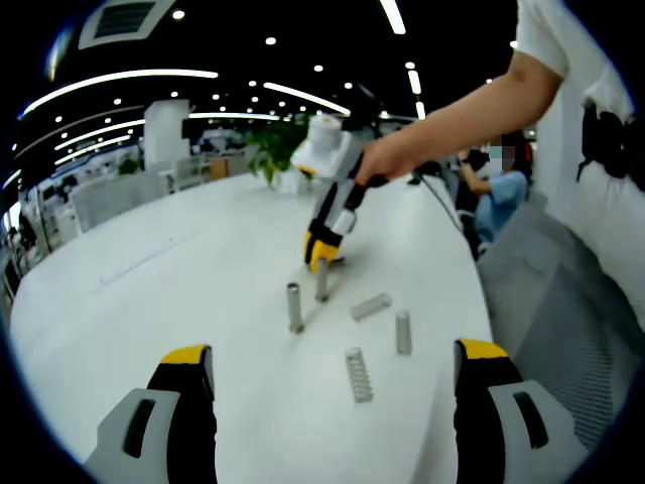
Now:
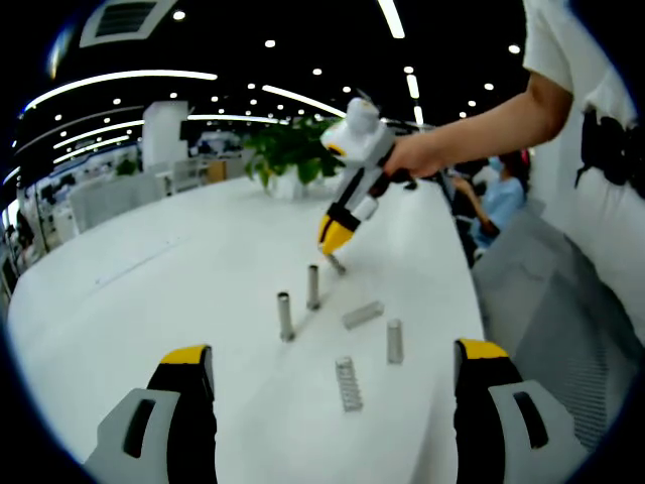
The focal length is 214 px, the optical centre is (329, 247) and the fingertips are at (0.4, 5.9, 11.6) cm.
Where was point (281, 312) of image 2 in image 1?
[290, 303]
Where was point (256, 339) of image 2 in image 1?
[264, 332]
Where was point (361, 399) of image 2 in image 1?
[371, 390]
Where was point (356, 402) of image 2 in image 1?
[367, 393]
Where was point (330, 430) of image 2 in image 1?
[339, 422]
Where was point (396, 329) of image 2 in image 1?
[405, 320]
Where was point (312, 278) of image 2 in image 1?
[321, 270]
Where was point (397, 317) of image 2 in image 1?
[405, 308]
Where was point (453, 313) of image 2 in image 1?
[458, 306]
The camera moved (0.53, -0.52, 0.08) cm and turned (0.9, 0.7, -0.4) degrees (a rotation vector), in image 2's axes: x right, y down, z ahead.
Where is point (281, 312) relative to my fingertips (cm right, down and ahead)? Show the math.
In image 1: (290, 303)
Lens distortion: small
Corrected for the turn = (290, 303) rotated by (-0.9, -0.7, 0.4) degrees = (287, 306)
Parallax in x = 287 − 281 = 6 px, too small to triangulate
Depth ≈ 18.9 cm
Right of the camera ≈ -4.4 cm
Down from the camera ≈ 6.0 cm
Offset = (right, down, depth) − fingertips = (-4.4, 6.0, 18.9) − (0.4, 5.9, 11.6) = (-4.8, 0.1, 7.3) cm
Is that point where the fingertips would close? no
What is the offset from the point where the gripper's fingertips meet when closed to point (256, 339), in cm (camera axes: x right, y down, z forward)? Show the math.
In image 1: (264, 332)
Lens distortion: too large to triangulate
Depth ≈ 20.2 cm
Right of the camera ≈ -7.7 cm
Down from the camera ≈ 9.7 cm
Offset = (right, down, depth) − fingertips = (-7.7, 9.7, 20.2) − (0.4, 5.9, 11.6) = (-8.1, 3.8, 8.6) cm
Is that point where the fingertips would close? no
